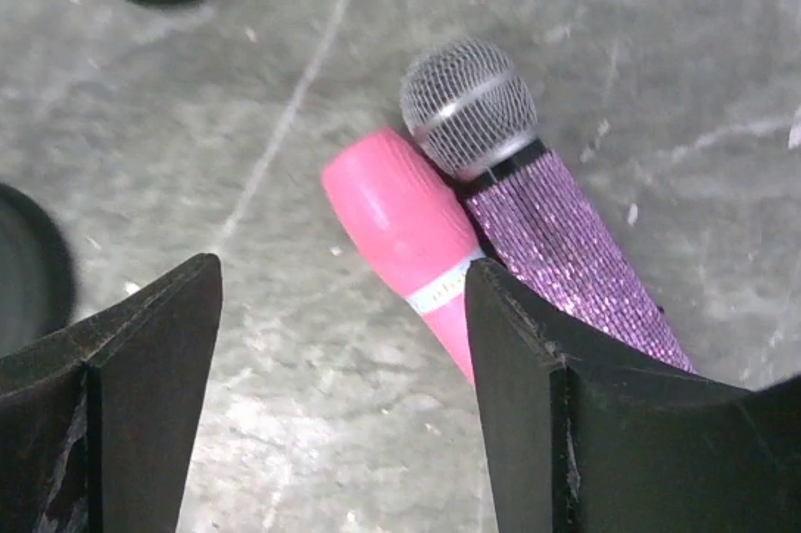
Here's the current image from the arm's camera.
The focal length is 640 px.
Operator: Tell me the along-axis distance from the gripper's tips to the pink microphone seen at (410, 221). Use cm. Tell me briefly.
Robot: Close to 6.5 cm.
Operator: Tell me the along-axis distance from the gripper's tips to the purple glitter microphone seen at (564, 251). Use cm. Tell me briefly.
Robot: Close to 5.2 cm.
Operator: Say whether the pink microphone seen at (410, 221) is left of the gripper. (yes/no)
Robot: No
